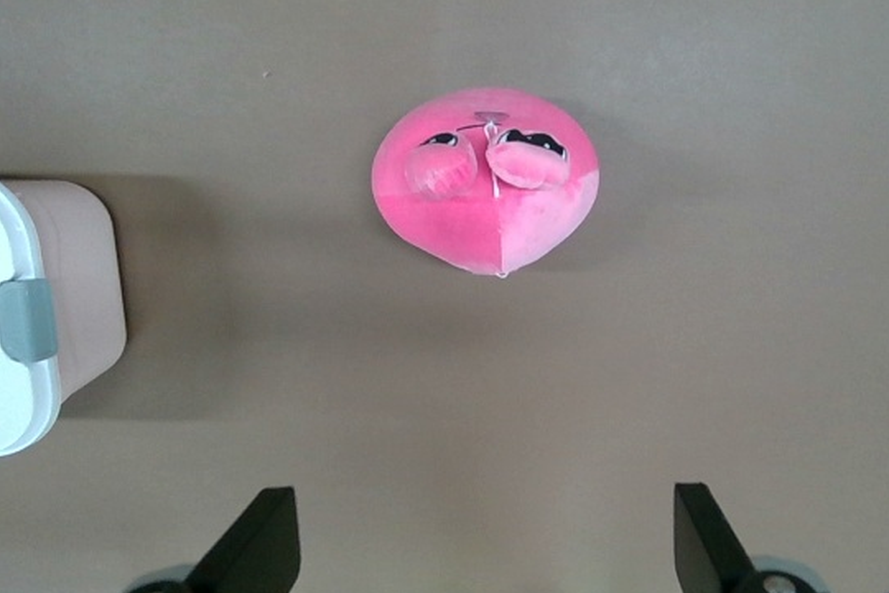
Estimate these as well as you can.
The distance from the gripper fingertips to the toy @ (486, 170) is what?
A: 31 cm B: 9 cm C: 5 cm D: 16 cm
A: 31 cm
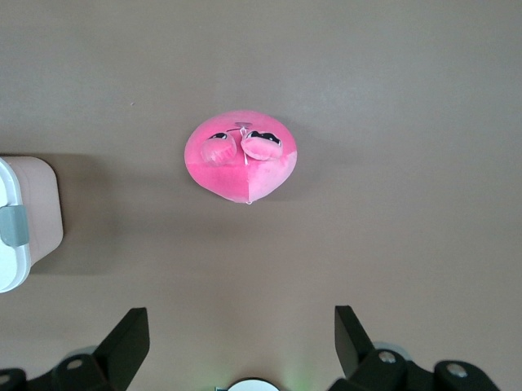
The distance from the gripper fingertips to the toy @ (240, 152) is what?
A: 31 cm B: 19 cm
A: 31 cm
